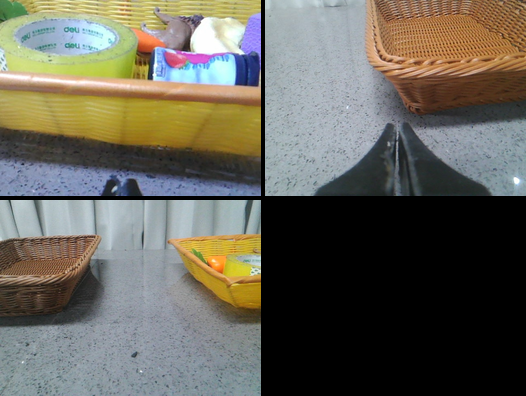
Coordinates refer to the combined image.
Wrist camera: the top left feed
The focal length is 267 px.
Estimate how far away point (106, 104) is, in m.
0.14
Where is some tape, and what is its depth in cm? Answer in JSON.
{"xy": [64, 46], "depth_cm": 25.6}
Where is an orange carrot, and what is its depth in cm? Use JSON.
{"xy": [149, 40], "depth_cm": 28.4}
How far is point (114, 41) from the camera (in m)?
0.21
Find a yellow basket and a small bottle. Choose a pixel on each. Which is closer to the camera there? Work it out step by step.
Yellow basket: at (124, 118), depth ≈ 15.0 cm
Small bottle: at (205, 66), depth ≈ 19.9 cm
Compare the depths: 15.0 < 19.9
Closer: yellow basket
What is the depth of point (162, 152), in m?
0.19
